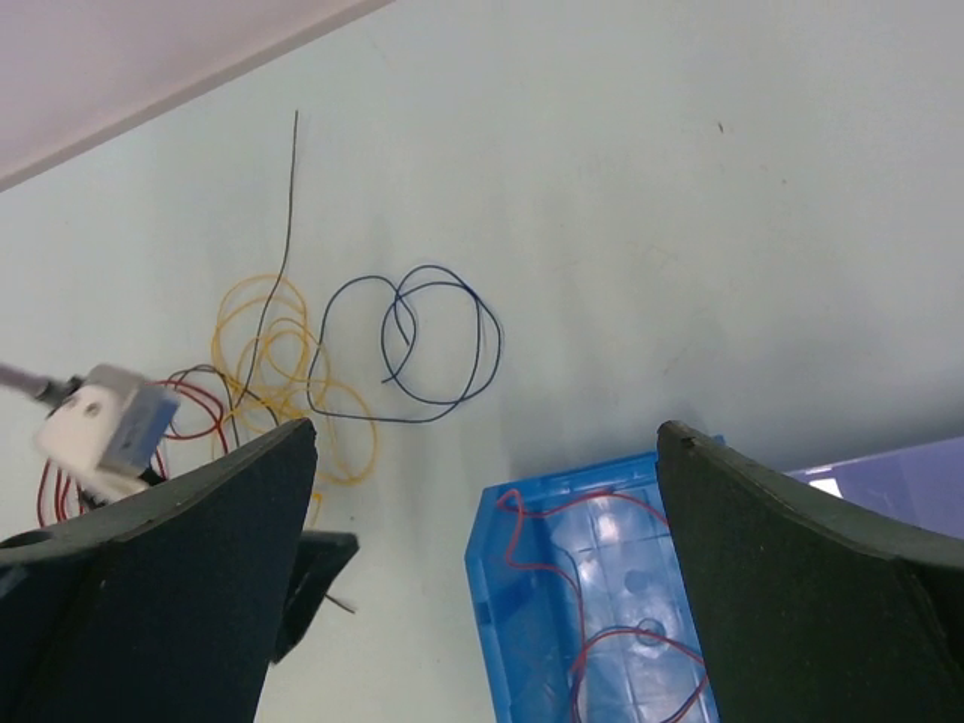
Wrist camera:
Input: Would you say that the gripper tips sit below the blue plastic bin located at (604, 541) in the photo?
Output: Nope
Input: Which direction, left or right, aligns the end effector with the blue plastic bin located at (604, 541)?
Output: Right
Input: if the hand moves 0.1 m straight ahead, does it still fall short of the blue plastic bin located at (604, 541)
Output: Nope
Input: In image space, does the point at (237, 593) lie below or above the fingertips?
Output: Below
